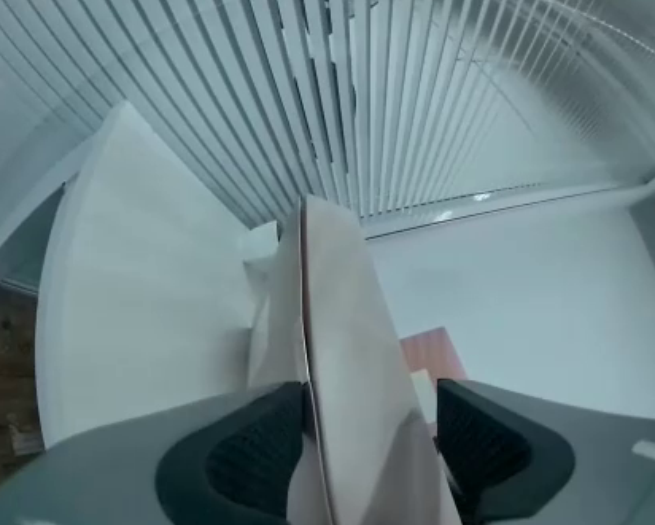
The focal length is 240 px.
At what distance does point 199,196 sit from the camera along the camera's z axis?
316 mm

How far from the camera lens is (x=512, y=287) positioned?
2.358 feet

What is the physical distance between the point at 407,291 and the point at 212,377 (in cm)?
66.2

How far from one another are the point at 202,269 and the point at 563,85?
61.9 centimetres

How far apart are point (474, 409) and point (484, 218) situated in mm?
727

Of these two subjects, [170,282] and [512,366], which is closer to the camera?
[170,282]

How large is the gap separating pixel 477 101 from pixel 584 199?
0.794 meters

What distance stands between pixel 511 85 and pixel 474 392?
1.394 feet

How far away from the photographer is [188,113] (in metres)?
0.252

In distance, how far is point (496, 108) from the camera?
29.2cm

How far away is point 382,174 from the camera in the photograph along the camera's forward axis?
0.447 m

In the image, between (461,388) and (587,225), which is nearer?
(461,388)

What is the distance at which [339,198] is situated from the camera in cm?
50.0

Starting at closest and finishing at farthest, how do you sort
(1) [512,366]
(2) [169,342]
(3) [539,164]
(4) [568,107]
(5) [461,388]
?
(5) [461,388], (2) [169,342], (4) [568,107], (3) [539,164], (1) [512,366]

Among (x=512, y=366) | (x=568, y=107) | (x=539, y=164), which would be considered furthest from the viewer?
(x=512, y=366)

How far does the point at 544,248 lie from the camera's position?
0.724 m

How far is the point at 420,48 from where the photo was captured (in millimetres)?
211

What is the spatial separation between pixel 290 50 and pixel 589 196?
109.4cm

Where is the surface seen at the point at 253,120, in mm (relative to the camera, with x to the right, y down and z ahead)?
(-101, -181, 286)

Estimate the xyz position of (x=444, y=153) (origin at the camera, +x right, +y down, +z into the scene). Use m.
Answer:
(0.219, -0.215, 0.402)

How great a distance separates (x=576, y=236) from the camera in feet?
2.290

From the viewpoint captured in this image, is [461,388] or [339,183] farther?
[339,183]

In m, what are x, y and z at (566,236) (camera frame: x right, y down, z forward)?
(1.012, -0.117, 0.710)
